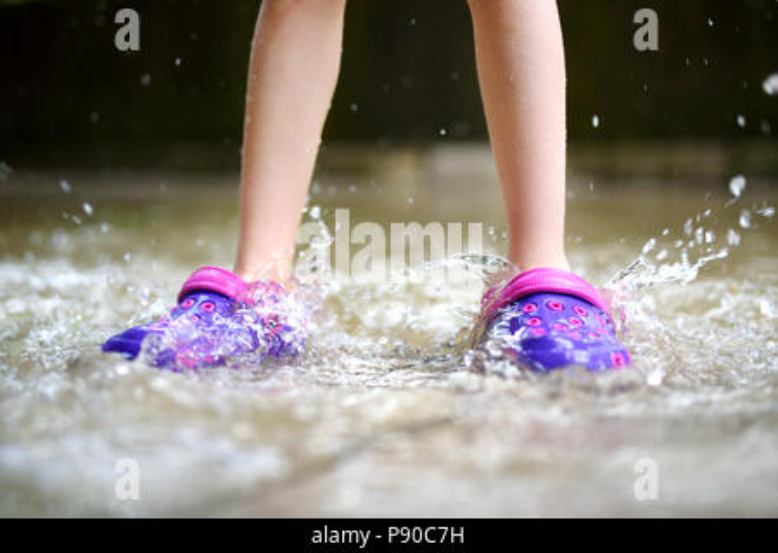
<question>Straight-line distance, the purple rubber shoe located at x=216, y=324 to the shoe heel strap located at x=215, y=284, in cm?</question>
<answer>4.7 cm.</answer>
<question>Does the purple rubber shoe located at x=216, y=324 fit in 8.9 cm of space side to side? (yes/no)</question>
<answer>Yes.</answer>
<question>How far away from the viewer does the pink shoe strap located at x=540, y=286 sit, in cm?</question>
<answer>96.1 cm.</answer>
